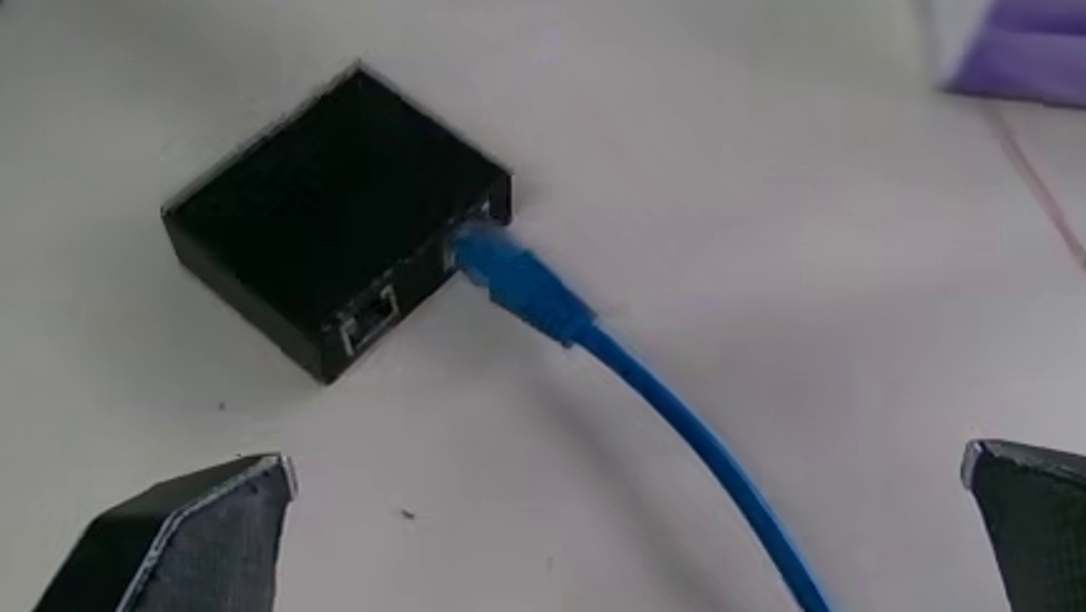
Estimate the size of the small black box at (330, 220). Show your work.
Physical size ≈ 5.6 cm
Edges: (236, 309), (436, 122)
Size in pixels = √((436 - 236)² + (309 - 122)²) = 274 px
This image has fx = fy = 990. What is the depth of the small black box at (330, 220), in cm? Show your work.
Distance from the camera = focal length · physical size / size in pixels = 990 · 5.6 / 274 = 20.2 cm
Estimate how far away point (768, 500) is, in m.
0.188
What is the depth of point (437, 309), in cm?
20.6
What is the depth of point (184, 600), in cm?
7.4
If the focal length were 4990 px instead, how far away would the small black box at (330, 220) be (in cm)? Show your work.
Distance from the camera = focal length · physical size / size in pixels = 4990 · 5.6 / 274 = 102.0 cm
